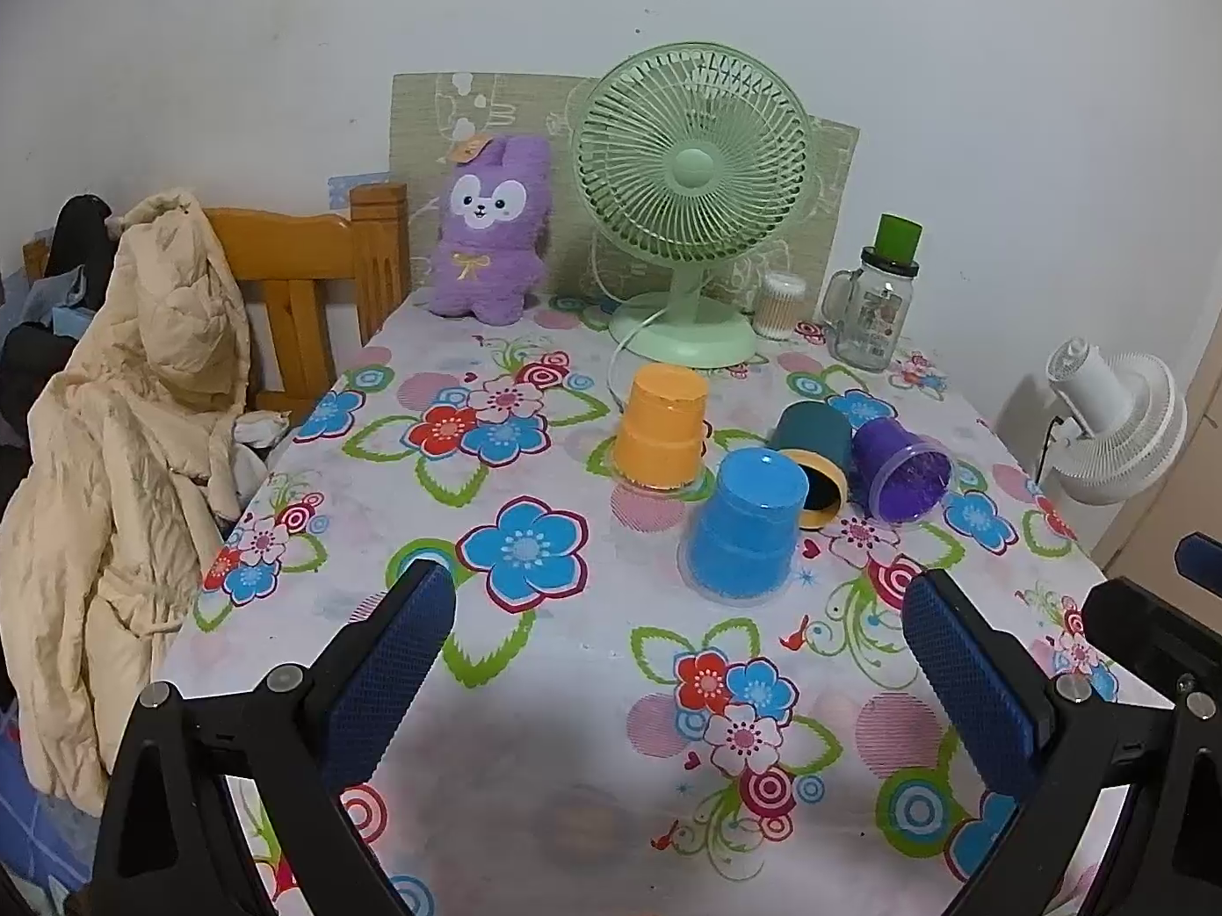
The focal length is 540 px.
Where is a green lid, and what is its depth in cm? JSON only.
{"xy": [895, 241], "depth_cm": 56.7}
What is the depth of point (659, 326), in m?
0.60
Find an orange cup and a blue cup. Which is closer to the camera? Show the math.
Orange cup: pixel (661, 424), depth ≈ 36.8 cm
Blue cup: pixel (739, 547), depth ≈ 30.1 cm
Comparison: 30.1 < 36.8
Answer: blue cup
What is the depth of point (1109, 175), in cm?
63.9
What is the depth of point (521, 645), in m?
0.27
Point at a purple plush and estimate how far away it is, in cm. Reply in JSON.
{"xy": [485, 270], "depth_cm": 56.1}
